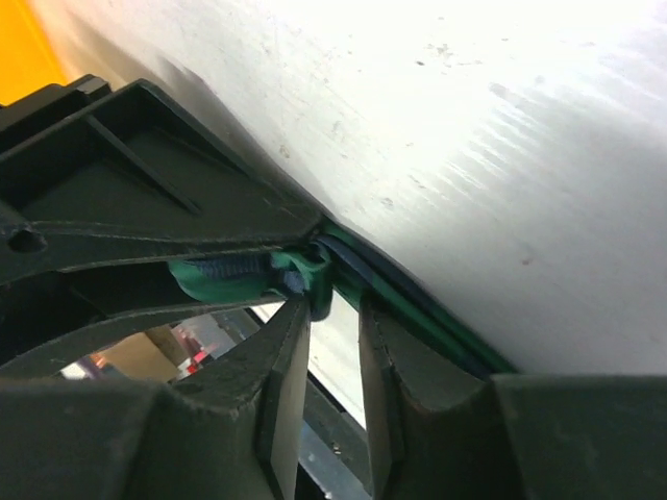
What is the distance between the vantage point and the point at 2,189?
0.13 meters

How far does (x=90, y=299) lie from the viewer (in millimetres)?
166

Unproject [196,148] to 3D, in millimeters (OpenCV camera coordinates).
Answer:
(-46, -34, 154)

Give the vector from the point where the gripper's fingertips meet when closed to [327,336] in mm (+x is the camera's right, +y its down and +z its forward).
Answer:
(-3, 25, 74)

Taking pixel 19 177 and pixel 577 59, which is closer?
pixel 577 59

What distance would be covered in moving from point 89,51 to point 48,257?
0.17m

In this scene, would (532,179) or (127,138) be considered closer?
(532,179)

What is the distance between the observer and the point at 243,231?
0.450 feet

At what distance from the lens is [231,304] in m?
0.16

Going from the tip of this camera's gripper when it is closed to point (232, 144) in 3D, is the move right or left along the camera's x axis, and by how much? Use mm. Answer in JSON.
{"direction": "left", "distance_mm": 38}

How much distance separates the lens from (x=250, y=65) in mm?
126

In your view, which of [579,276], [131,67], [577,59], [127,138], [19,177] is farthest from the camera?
[131,67]

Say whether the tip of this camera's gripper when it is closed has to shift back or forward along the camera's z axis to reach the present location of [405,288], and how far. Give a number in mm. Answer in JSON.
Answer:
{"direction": "back", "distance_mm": 22}

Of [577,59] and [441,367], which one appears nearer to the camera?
[577,59]

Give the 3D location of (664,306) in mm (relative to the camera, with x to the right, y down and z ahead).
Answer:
(54, 9, 72)

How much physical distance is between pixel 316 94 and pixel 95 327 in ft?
0.38

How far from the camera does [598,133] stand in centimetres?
6.4

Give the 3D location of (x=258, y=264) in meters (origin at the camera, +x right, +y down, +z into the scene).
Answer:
(-0.024, 0.004, 0.146)

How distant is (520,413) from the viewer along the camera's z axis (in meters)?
0.04

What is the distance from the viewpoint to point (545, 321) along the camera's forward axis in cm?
9.5

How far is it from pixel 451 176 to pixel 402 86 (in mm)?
20

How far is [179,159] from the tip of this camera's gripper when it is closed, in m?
0.07

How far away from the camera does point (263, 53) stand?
11.7 cm

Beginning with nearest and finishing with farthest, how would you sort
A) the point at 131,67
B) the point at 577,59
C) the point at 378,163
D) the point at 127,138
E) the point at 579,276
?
1. the point at 577,59
2. the point at 579,276
3. the point at 378,163
4. the point at 127,138
5. the point at 131,67

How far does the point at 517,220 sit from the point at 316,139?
0.06m

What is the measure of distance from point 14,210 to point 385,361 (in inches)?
4.39
